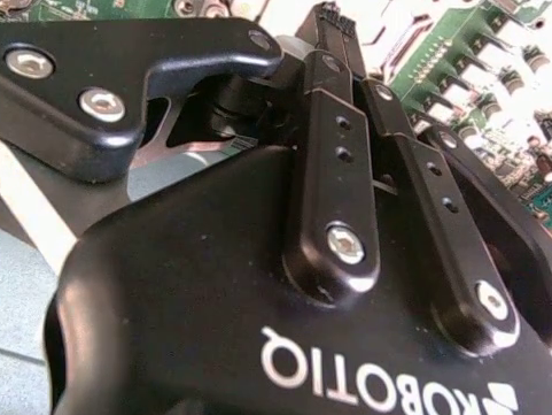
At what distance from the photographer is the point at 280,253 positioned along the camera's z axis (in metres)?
0.07

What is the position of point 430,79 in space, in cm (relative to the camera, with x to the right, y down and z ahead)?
(6.7, -5.5, 19.5)

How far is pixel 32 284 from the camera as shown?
0.15 meters

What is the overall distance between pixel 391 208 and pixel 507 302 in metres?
0.03

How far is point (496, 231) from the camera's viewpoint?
98mm

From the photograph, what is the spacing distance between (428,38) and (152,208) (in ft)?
0.52

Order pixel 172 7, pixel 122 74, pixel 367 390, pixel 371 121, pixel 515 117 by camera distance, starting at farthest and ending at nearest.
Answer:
pixel 515 117, pixel 172 7, pixel 371 121, pixel 122 74, pixel 367 390

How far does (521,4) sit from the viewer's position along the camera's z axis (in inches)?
6.69

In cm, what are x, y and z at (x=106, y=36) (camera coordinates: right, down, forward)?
(-3.1, -3.1, 8.2)

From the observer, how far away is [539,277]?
8.8 cm

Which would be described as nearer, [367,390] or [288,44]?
[367,390]

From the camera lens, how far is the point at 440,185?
8.8 centimetres

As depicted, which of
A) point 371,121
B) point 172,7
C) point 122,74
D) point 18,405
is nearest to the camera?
point 122,74

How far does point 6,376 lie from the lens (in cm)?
13.1

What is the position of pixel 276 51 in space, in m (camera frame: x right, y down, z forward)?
(0.000, -0.037, 0.108)

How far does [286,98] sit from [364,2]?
84 mm

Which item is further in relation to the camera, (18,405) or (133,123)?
(18,405)

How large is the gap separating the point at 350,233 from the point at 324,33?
83mm

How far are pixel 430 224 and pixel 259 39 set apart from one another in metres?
0.06

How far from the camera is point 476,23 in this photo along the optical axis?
0.18 metres

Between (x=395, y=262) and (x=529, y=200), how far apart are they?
201mm

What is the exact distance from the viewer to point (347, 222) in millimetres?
69

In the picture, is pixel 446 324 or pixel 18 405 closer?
pixel 446 324
